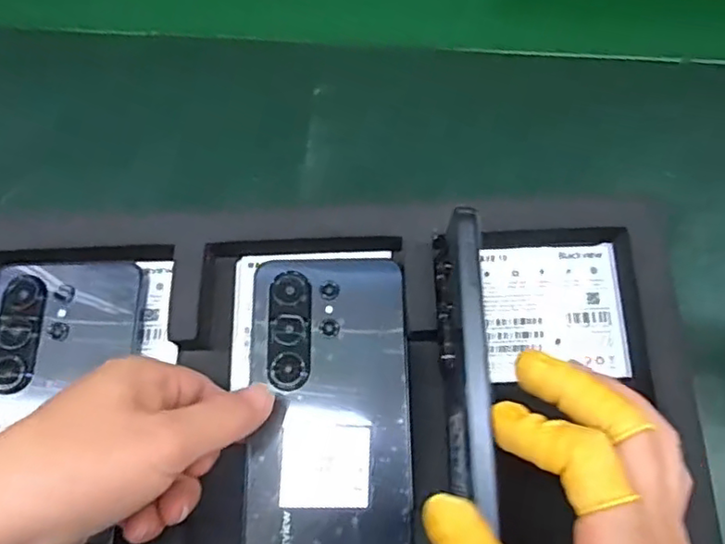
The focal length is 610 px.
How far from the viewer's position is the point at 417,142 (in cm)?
37.3

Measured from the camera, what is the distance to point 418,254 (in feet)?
1.02

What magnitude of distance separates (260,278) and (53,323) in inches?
4.17

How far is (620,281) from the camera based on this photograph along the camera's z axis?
318 mm

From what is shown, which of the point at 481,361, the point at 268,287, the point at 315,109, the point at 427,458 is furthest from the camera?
the point at 315,109

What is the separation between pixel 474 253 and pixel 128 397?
0.474 ft

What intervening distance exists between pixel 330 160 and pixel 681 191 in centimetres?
20.8

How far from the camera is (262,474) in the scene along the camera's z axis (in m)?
0.29

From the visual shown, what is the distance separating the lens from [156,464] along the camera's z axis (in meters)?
0.23

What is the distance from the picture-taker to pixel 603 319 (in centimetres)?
31.4

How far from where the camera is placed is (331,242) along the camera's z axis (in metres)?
0.32

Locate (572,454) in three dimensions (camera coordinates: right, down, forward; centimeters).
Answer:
(7.1, 6.1, 20.0)

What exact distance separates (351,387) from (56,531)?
0.14 m

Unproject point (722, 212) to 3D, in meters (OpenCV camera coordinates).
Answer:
(0.211, -0.035, 0.340)

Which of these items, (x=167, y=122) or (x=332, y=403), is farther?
(x=167, y=122)

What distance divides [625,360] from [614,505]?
13.1cm

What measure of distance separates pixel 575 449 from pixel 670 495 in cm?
4.5

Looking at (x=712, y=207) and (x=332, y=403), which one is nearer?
(x=332, y=403)

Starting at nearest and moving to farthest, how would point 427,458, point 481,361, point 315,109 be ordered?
1. point 481,361
2. point 427,458
3. point 315,109

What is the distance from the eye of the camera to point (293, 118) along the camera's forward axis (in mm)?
375

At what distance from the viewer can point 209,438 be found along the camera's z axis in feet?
0.81

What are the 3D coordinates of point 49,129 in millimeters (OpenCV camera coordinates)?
(-185, -86, 381)
